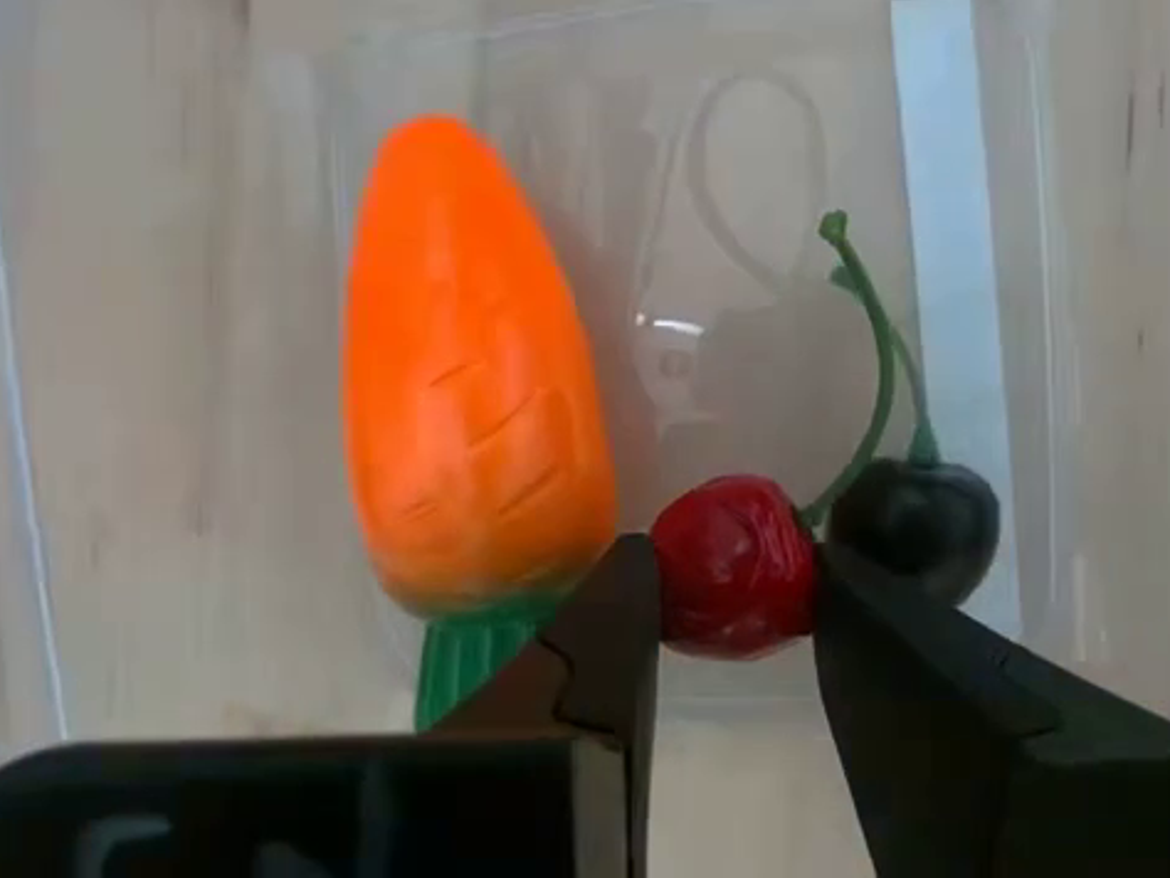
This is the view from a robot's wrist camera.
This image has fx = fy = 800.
Would a person facing the camera see the red cherry @ (x=734, y=543) to the right of the orange carrot?
no
If the orange carrot and the red cherry @ (x=734, y=543) were packed into a tray keeping their left-to-right order from the photo, which end would the orange carrot go in, right or left?
left
